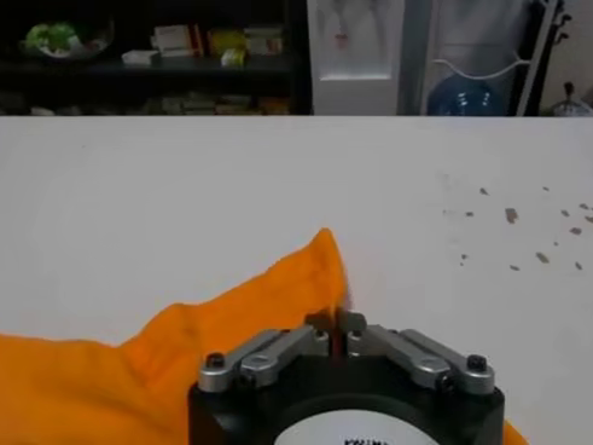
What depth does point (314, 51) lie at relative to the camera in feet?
4.29

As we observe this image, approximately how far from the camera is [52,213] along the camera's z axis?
0.33m

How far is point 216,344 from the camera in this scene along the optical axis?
9.72 inches

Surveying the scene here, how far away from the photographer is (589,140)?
1.111 feet

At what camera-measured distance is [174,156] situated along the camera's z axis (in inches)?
15.03

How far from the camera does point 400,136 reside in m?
0.37

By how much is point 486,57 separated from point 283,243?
64.13 inches

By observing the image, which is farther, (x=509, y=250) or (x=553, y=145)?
(x=553, y=145)

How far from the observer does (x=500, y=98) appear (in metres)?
1.39

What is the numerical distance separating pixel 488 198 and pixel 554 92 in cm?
167.1

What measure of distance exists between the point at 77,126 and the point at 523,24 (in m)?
1.60

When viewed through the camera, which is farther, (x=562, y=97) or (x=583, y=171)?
(x=562, y=97)

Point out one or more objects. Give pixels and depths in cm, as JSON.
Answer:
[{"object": "shirt", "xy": [44, 376], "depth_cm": 21.6}]

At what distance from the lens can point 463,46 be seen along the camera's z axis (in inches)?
60.44

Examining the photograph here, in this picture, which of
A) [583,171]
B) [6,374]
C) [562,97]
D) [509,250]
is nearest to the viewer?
[6,374]

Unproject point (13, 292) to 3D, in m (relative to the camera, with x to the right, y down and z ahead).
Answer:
(-0.187, 0.046, 0.268)

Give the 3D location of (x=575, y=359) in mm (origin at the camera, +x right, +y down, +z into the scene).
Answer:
(142, 70, 194)

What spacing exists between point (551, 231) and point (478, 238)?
5.1 centimetres
